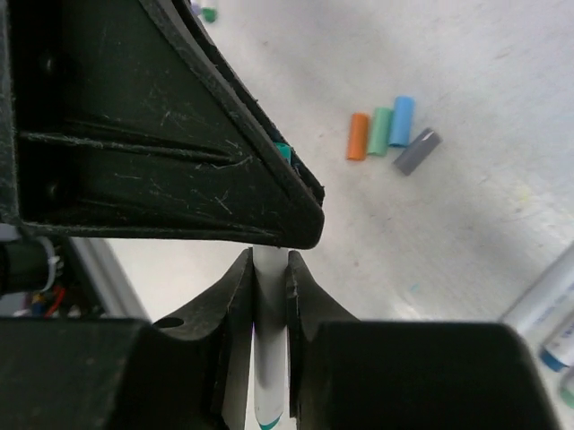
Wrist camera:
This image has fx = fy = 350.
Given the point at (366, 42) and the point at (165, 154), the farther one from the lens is the point at (366, 42).
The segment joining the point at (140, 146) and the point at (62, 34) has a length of 3cm.
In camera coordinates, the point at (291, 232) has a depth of 11cm.
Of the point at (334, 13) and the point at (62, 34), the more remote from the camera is the point at (334, 13).
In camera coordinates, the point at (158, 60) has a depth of 9cm.
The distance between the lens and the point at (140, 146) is 9cm.
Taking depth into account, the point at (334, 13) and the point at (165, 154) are 21cm apart.
